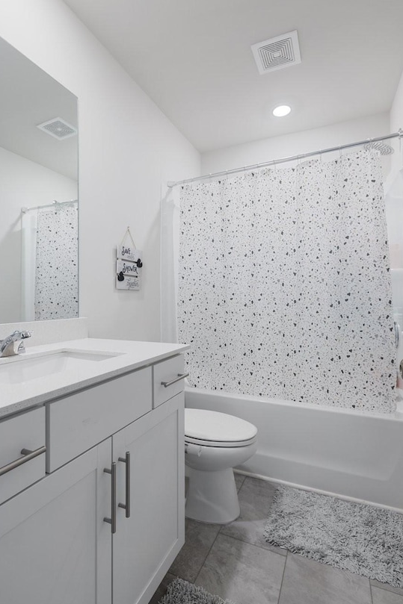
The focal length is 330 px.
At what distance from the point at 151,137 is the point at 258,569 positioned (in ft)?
8.05

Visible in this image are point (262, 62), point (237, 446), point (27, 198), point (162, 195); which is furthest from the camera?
point (162, 195)

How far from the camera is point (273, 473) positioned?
2.07 metres

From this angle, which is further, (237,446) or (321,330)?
(321,330)

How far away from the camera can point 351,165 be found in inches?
75.0

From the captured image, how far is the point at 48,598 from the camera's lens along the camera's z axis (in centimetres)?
72

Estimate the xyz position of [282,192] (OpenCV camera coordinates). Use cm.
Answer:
(52, -71, 211)

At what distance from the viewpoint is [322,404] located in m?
2.01

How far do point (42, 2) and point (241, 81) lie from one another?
120 centimetres

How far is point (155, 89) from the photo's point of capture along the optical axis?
2125 mm

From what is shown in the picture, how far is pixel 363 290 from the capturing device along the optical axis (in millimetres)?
1879

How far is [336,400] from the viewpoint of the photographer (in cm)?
197

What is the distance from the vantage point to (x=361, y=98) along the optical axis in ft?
7.49

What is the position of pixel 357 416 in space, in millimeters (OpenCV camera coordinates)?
(848, 624, 1886)

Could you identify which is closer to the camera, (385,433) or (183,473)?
(183,473)

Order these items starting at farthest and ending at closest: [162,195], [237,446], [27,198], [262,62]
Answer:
[162,195] > [262,62] > [237,446] > [27,198]

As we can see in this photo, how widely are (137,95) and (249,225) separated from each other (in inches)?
44.4

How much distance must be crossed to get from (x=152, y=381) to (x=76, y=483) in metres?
0.39

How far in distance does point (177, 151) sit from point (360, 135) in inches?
57.0

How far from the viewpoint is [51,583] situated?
72 centimetres

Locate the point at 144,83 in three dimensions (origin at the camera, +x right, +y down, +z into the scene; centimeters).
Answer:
(-37, -143, 206)

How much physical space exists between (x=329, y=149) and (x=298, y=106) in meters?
0.63

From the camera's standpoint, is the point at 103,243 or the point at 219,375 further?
the point at 219,375
